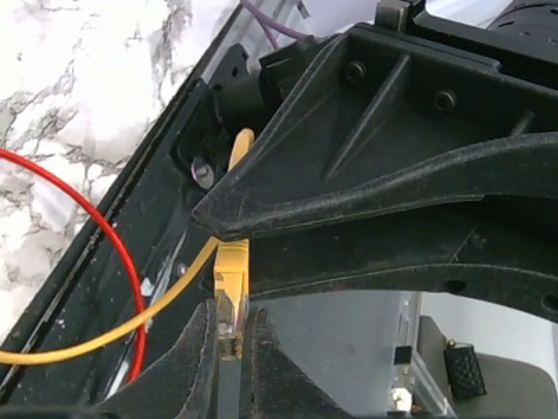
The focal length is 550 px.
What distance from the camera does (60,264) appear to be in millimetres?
358

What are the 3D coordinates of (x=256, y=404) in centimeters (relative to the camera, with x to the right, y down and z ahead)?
(-0.3, 2.8, 7.7)

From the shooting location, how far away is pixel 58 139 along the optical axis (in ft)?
1.250

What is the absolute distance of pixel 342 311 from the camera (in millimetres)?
698

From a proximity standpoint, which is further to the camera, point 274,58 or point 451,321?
point 451,321

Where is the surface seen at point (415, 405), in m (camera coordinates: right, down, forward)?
(0.221, 0.317, 0.863)

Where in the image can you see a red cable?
(20, 163)

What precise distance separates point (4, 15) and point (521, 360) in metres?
2.527

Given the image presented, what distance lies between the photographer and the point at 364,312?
757 millimetres

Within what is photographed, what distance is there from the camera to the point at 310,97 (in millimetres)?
172

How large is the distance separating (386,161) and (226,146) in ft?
1.286

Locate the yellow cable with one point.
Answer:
(89, 341)

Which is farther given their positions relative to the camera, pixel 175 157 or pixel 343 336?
pixel 343 336

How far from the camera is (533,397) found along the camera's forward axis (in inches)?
85.78

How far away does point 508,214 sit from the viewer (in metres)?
0.176

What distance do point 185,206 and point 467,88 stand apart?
1.148 feet

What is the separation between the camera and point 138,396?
81 millimetres

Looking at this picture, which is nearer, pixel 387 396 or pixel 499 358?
pixel 387 396

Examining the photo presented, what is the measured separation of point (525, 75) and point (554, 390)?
2.410 meters
